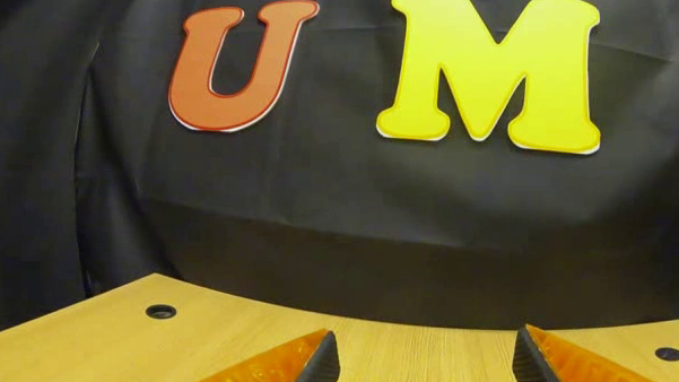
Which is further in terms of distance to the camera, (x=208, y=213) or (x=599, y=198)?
(x=208, y=213)

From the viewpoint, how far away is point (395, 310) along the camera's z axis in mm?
539

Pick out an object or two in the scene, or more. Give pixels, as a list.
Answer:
- wooden desktop [87,359]

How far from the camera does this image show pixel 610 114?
415 mm

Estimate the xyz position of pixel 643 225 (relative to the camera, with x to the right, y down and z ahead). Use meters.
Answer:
(0.457, 0.064, 0.406)

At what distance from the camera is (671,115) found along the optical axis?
1.220 ft

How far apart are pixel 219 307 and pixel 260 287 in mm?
85

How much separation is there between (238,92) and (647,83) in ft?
2.248

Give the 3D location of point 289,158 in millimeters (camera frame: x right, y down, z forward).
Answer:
(-80, -56, 563)

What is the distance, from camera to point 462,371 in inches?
15.54

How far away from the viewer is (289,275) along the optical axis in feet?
1.899

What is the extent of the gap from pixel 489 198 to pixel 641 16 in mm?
471

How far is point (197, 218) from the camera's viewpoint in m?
0.613

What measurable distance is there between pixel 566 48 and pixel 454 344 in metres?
0.549

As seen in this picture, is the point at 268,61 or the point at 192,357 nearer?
the point at 192,357

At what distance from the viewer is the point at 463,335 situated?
1.626ft

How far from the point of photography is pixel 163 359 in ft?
1.234

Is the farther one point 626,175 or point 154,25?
point 154,25
